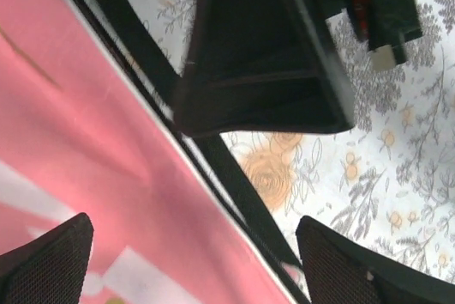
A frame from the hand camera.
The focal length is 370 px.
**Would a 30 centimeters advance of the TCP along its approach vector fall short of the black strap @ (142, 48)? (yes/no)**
No.

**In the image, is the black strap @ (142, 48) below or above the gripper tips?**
Above.

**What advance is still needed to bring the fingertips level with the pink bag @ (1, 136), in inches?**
Around 1.9 inches.

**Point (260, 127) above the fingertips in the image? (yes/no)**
Yes.

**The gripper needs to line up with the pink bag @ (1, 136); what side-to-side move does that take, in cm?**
Left by 9.6 centimeters.

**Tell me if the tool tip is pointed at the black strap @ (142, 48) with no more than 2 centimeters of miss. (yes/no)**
No.

